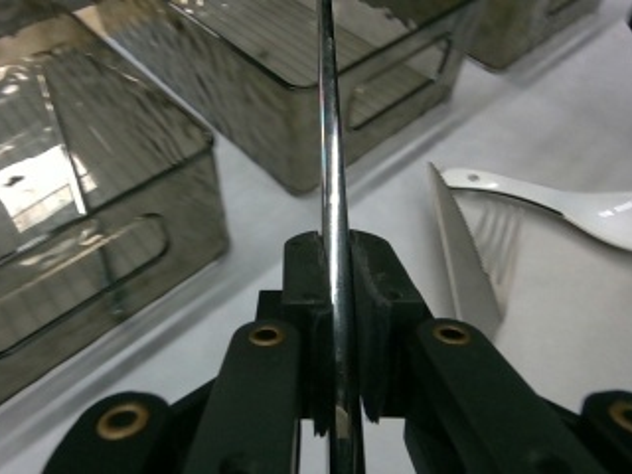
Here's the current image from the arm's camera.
From the lens, the spot at pixel (48, 109) is about 11.4 inches away.
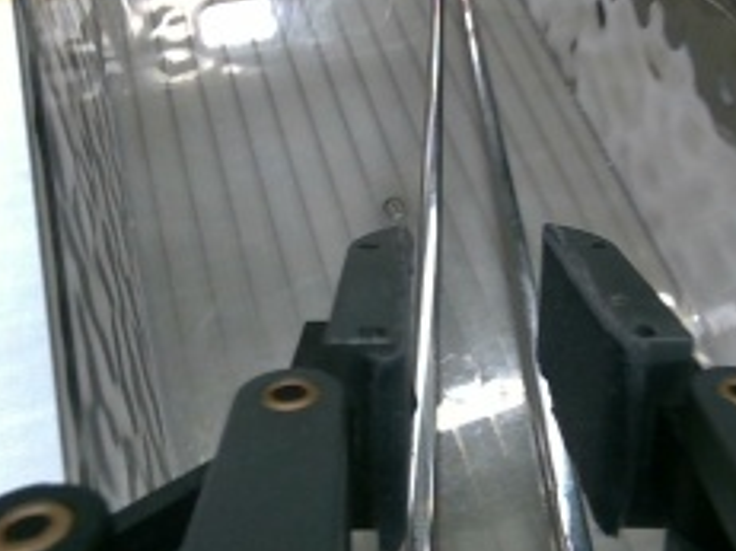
From the lens, the spot at pixel (562, 485) is about 6.8 inches away.
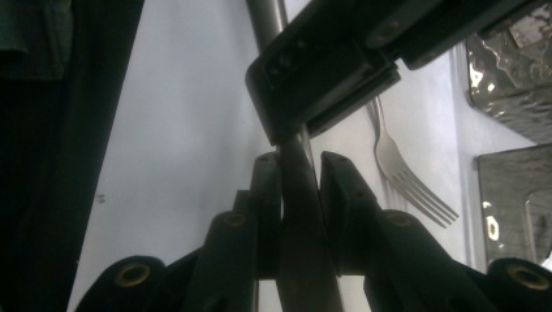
From the lens, the spot at pixel (492, 102) is about 9.5 inches away.
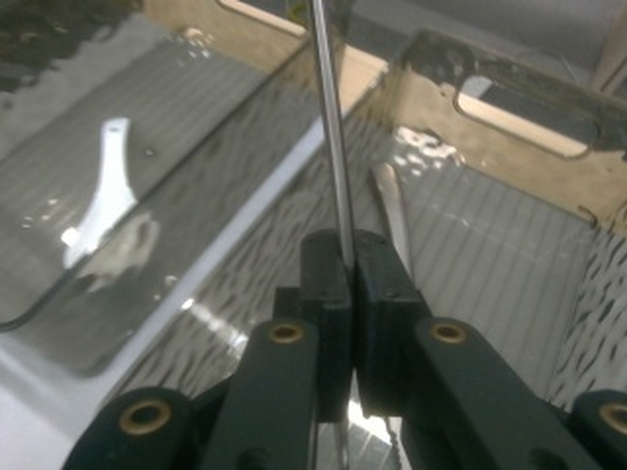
From the lens, the spot at pixel (161, 198) is about 7.1 inches away.
